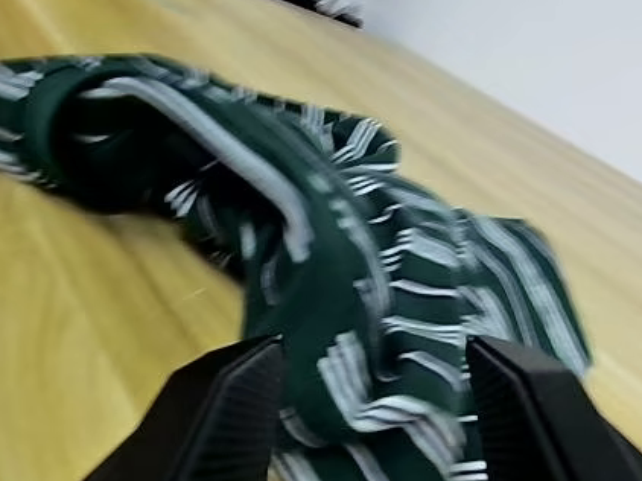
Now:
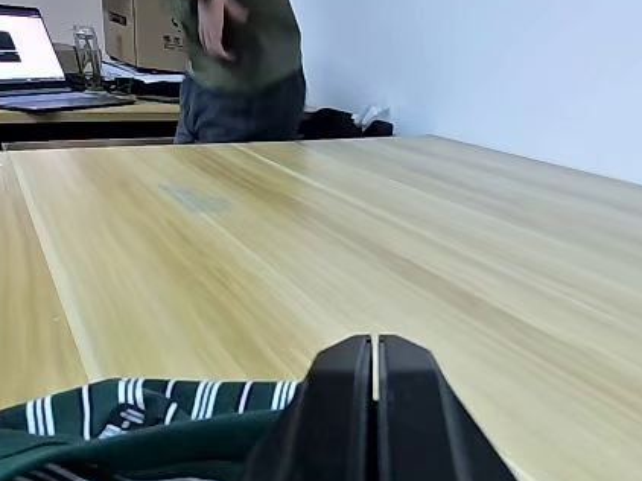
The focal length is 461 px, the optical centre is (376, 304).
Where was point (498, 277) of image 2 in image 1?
[457, 154]
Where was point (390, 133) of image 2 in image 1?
[357, 26]
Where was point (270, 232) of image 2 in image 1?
[247, 48]
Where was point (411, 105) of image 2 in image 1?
[386, 7]
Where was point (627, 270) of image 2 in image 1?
[556, 185]
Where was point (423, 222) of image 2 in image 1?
[393, 99]
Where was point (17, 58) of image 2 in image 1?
out of view
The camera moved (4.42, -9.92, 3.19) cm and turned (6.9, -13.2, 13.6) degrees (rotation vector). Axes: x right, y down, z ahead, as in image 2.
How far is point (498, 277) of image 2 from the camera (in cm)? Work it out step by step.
Same point in image 1: (457, 154)
Lens distortion: small
With the camera's turn undone = (457, 154) rotated by (-6.9, 13.2, -13.6) degrees = (534, 178)
Shift in y = 178 - 277 = -99 px
Pixels from centre = 178 - 304 = -126 px
Depth = (focal length * move down - pixels from centre * move ahead) / shift = (461 * (-9.92) - (-126) * 3.19) / (-99) = (-4573.12 - (-401.94)) / (-99) = -4171.18 / (-99) = 42.1 cm
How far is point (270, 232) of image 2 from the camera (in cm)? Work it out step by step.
Same point in image 1: (247, 48)
Lens distortion: small
With the camera's turn undone = (247, 48) rotated by (-6.9, 13.2, -13.6) degrees = (315, 147)
Shift in y = 147 - 232 = -85 px
Pixels from centre = 147 - 304 = -157 px
Depth = (focal length * move down - pixels from centre * move ahead) / shift = (461 * (-9.92) - (-157) * 3.19) / (-85) = (-4573.12 - (-500.83)) / (-85) = -4072.29 / (-85) = 47.9 cm
